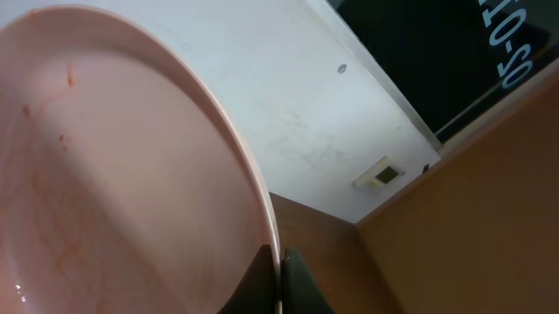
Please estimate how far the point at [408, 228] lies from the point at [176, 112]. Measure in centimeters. ~89.6 centimeters
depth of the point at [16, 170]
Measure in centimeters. ~12.7 centimeters
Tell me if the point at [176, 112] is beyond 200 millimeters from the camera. No
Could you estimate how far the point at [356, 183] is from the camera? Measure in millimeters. ~814 millimeters
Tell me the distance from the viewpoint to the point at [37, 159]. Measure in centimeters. ~12.6 centimeters
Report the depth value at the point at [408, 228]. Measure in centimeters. ~85.3 centimeters
